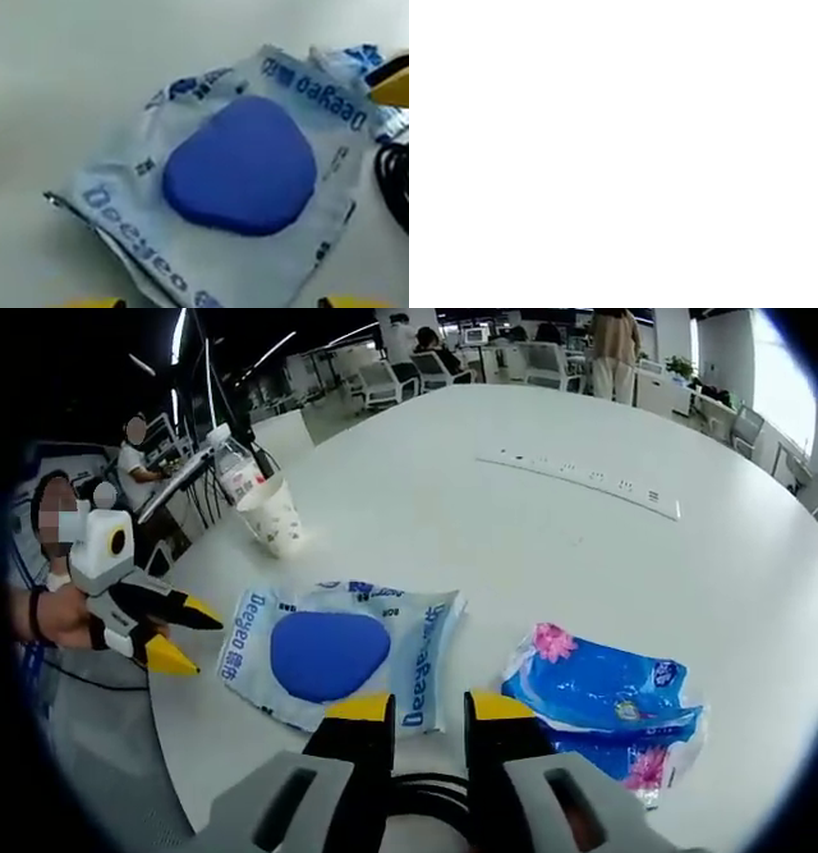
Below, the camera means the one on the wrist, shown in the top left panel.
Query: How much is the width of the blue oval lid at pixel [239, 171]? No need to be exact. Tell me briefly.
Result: About 7 cm.
